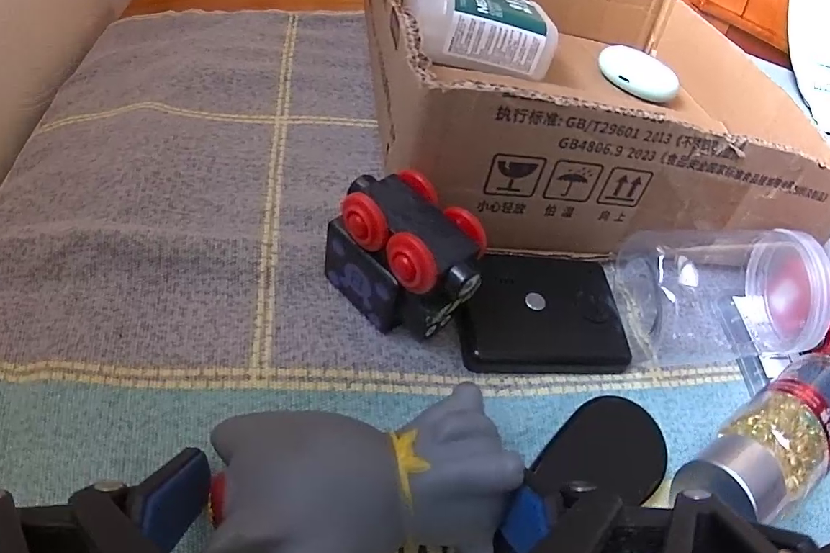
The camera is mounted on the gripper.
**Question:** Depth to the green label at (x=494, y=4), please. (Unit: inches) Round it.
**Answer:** Roughly 10 in

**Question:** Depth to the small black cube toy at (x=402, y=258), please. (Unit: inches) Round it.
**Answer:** Roughly 6 in

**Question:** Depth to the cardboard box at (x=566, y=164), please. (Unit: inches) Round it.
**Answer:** Roughly 7 in

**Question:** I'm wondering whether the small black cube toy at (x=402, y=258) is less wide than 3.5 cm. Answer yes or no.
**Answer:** No

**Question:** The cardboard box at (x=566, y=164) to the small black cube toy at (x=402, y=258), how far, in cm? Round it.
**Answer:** Roughly 7 cm

